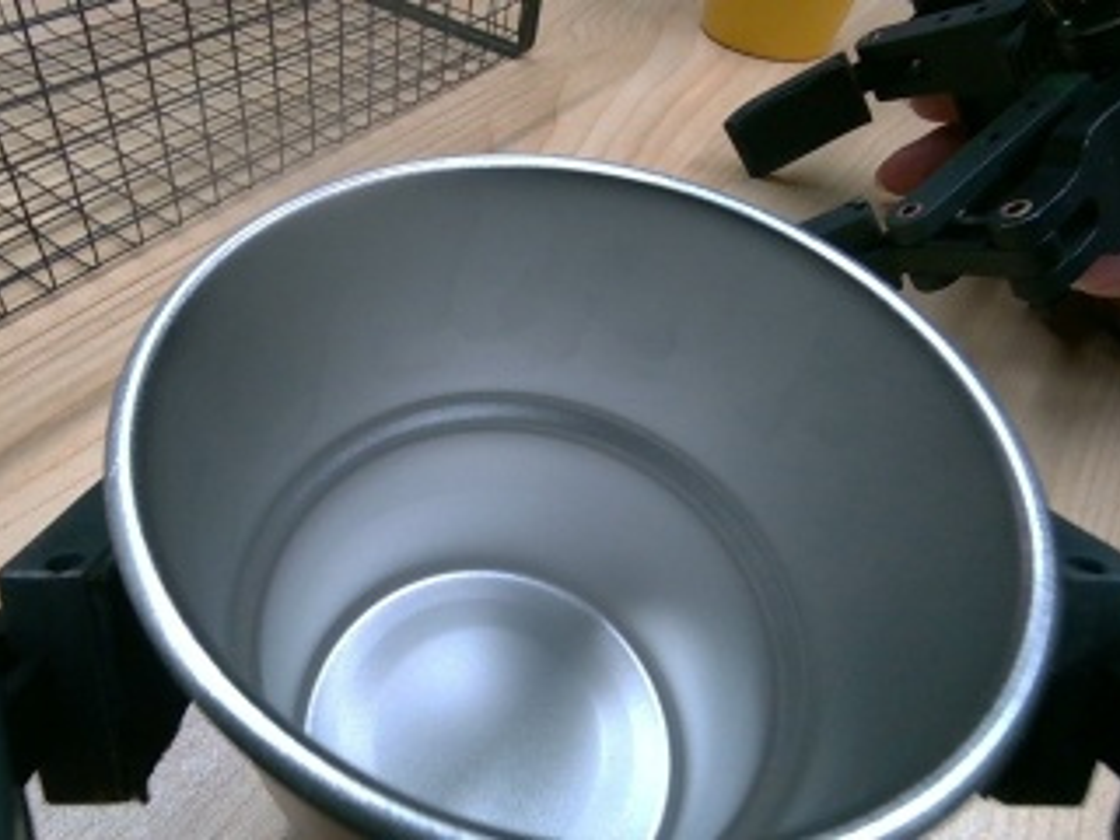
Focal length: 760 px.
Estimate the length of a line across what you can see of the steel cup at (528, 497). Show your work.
Real size ≈ 7.0 cm
Endpoints: (106, 497), (1041, 497)
Apparent size = 1041 - 106 = 935 px
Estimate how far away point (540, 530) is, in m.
0.112
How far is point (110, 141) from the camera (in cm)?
24.2
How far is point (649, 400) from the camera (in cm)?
9.8
